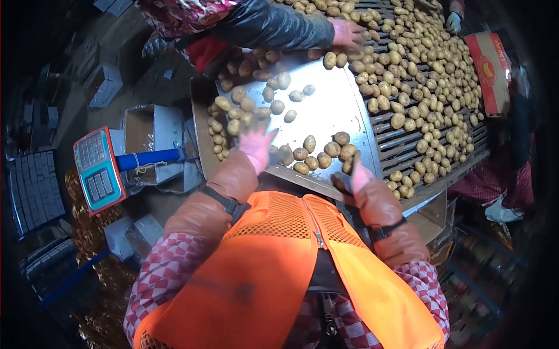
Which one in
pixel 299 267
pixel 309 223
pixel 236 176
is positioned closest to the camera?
pixel 299 267

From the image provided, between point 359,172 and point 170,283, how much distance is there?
471 millimetres

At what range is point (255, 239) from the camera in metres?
0.23

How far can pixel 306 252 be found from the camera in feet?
0.67

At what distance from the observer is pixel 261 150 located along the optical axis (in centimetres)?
45.3

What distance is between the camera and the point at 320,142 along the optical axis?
0.54 m

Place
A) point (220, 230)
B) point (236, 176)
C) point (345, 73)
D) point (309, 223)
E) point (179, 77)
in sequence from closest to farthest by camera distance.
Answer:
point (309, 223), point (220, 230), point (236, 176), point (345, 73), point (179, 77)

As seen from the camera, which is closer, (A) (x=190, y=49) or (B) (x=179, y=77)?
(A) (x=190, y=49)

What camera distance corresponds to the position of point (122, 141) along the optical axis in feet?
2.33

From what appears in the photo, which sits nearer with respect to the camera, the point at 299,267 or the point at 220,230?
the point at 299,267

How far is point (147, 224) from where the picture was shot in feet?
3.98

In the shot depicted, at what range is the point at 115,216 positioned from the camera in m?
1.27

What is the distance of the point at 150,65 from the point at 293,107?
1.54m

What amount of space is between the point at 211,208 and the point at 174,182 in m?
0.87

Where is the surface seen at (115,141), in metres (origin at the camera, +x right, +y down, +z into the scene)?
(-0.918, -0.154, 0.728)

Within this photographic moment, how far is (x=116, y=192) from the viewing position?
377 millimetres

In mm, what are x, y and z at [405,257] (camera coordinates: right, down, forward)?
(272, 184, 262)

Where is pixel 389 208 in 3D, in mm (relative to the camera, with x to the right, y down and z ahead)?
(267, 91, 343)

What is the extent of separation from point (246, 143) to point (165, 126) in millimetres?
620

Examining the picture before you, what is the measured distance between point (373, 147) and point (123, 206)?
2.19 metres

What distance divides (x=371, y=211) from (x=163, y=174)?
910 mm

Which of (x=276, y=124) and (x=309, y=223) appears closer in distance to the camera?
(x=309, y=223)

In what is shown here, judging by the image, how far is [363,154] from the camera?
523 mm
